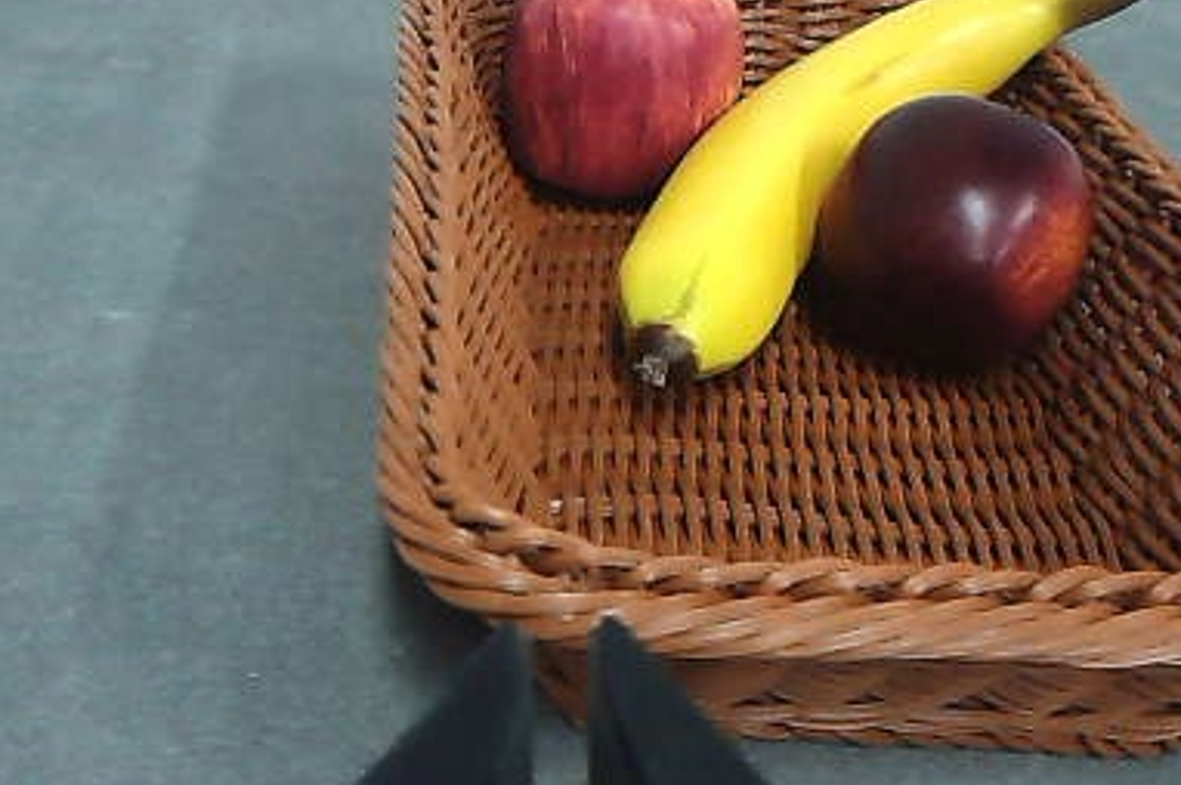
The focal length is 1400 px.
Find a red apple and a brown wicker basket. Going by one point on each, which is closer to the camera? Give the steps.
Red apple: at (622, 63), depth ≈ 37.9 cm
Brown wicker basket: at (1117, 539), depth ≈ 31.1 cm
Comparison: 31.1 < 37.9
Answer: brown wicker basket
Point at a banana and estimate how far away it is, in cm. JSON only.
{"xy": [718, 248], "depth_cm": 32.9}
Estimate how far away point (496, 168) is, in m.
0.382
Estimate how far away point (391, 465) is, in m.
0.228
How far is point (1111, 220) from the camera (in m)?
0.357
